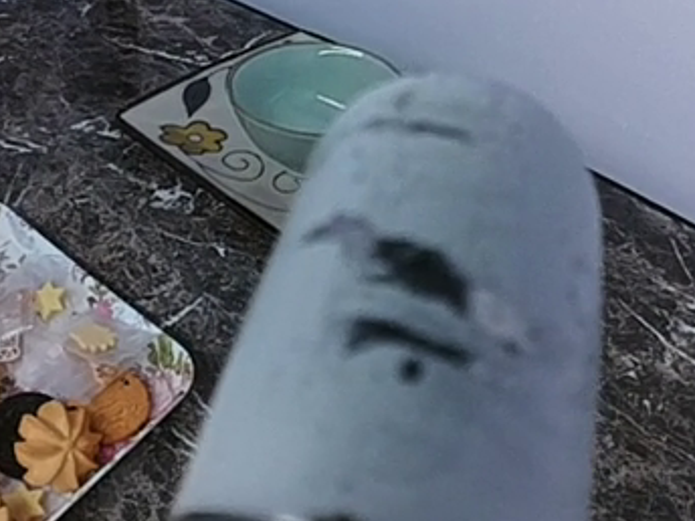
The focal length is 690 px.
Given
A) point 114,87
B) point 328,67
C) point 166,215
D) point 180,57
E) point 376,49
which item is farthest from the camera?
point 376,49

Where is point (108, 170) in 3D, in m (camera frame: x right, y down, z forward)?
(-0.173, -0.062, 0.475)

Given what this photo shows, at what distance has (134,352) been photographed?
350mm

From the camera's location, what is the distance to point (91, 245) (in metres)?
0.422

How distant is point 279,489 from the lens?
0.190ft

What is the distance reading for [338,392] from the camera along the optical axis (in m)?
0.062

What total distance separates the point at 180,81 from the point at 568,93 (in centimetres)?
31.4

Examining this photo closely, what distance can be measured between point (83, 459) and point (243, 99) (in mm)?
253

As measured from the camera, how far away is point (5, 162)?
0.471 m

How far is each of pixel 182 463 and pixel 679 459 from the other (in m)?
0.265

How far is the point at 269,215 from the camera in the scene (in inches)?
17.05

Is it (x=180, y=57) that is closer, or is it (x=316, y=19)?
(x=180, y=57)

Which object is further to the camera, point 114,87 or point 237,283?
point 114,87

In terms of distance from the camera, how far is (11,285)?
379 mm

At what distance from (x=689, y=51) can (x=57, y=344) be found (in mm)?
463

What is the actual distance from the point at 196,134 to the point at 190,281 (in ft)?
0.450

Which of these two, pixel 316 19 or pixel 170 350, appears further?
pixel 316 19

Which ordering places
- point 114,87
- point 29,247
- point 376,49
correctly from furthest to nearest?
point 376,49 > point 114,87 > point 29,247

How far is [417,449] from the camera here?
0.192 ft

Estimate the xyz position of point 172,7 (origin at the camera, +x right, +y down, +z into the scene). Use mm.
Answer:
(-183, -256, 664)

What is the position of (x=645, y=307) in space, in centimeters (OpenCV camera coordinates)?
(19.5, 3.3, 42.6)

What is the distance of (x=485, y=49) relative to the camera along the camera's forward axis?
0.561 metres

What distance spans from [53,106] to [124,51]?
10.2 cm
